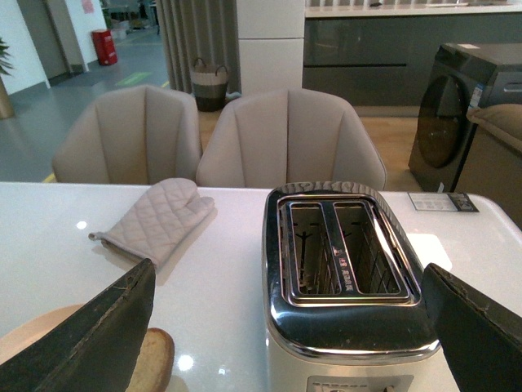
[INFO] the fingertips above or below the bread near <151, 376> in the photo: above
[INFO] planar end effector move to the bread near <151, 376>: 130 millimetres to the left, 278 millimetres down
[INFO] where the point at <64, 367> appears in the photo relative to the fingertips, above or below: below
